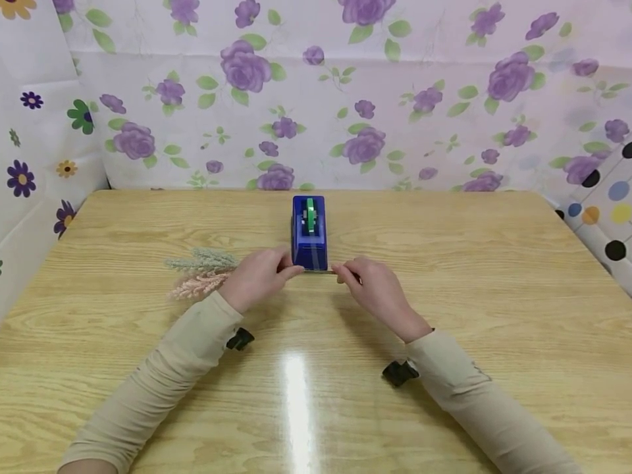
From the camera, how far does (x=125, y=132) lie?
0.580 meters

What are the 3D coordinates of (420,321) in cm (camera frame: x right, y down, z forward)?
(12.9, 11.6, 41.9)

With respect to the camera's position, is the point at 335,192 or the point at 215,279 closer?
the point at 215,279

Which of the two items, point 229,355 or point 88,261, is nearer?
point 229,355

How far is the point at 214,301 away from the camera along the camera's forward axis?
1.202 feet

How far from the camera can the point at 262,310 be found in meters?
0.509

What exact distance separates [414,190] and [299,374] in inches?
20.70

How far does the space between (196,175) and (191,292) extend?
34.9cm

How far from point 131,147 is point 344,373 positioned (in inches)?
23.43

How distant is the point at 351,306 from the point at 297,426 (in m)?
0.206

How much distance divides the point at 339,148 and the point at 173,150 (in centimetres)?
33.8

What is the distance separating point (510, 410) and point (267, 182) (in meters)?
0.578

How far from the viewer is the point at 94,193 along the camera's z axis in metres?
0.673

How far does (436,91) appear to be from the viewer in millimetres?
603

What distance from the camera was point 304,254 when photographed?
1.713 feet

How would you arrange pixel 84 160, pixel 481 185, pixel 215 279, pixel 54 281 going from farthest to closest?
pixel 481 185, pixel 84 160, pixel 54 281, pixel 215 279

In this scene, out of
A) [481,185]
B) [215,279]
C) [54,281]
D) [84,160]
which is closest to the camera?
[215,279]

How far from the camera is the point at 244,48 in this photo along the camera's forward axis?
51.2 centimetres

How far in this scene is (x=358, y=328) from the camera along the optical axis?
1.650 feet

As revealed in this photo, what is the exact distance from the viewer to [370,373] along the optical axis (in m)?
0.457

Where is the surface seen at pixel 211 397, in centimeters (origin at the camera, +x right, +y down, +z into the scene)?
(-13.7, 23.4, 40.9)

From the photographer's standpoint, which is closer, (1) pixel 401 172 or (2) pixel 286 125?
(2) pixel 286 125

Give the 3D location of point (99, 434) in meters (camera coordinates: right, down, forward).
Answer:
(-0.219, 0.223, 0.304)
